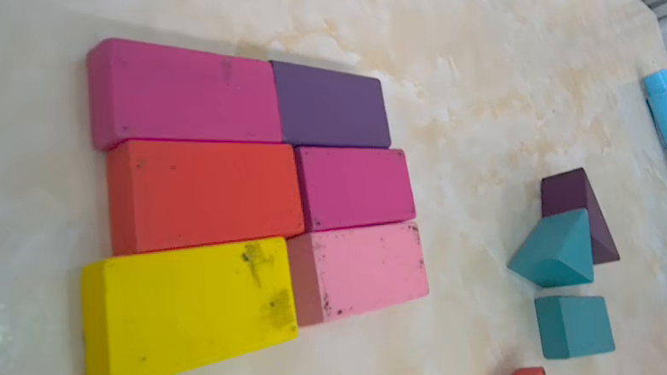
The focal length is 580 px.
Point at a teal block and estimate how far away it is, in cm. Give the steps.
Position in the image: (554, 255)
Edge pixels: (516, 253), (590, 245)
Size in pixels = sqrt((590 - 516)^2 + (253 - 245)^2) = 74 px
True size ≈ 4.0 cm
Distance = focal length * true size / size in pixels = 580 * 4.0 / 74 = 31.4 cm
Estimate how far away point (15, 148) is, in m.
0.152
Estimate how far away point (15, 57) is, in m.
0.159
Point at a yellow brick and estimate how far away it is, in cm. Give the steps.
Position in the image: (177, 308)
Edge pixels: (84, 328), (292, 299)
Size in pixels = sqrt((292 - 84)^2 + (328 - 299)^2) = 210 px
True size ≈ 6.1 cm
Distance = focal length * true size / size in pixels = 580 * 6.1 / 210 = 16.8 cm
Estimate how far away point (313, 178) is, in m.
0.206
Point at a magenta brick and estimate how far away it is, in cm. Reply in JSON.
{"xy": [160, 90], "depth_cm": 17.2}
